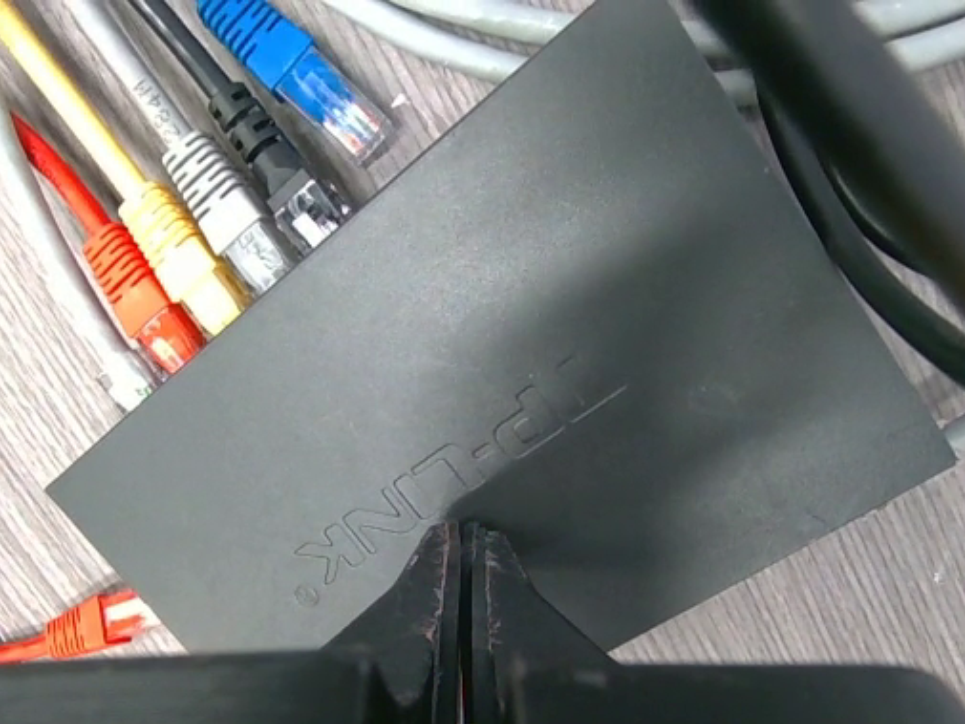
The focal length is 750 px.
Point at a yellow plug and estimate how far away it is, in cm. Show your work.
Pixel: (195, 277)
Opposite edges: (157, 276), (205, 240)
Apparent size = √((205 - 157)² + (276 - 240)²) = 60 px
True size ≈ 1.3 cm
Depth = focal length × true size / apparent size = 750 × 1.3 / 60 = 16.2 cm
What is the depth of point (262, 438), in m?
0.153
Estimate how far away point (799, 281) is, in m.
0.126
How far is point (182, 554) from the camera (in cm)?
16.6
